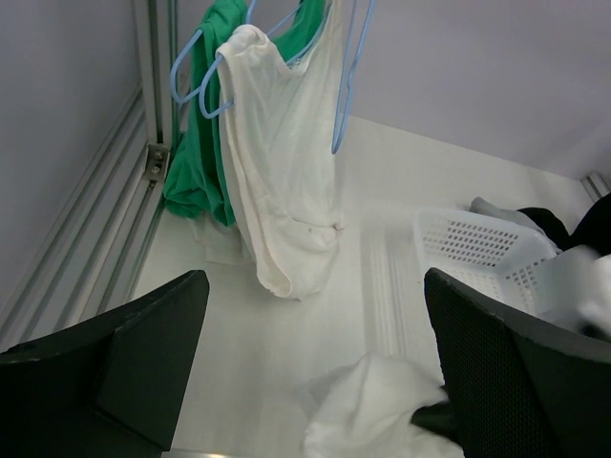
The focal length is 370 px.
| sensor-to-cream garment seen at (x=282, y=173) distance | 51.2 cm |
| spatial distance the green garment seen at (x=202, y=143) to the surface at (x=367, y=21) | 46.9 cm |
| the surface at (x=344, y=384) depth (from camera) | 26.1 cm |
| depth of the surface at (x=263, y=193) | 40.8 cm |
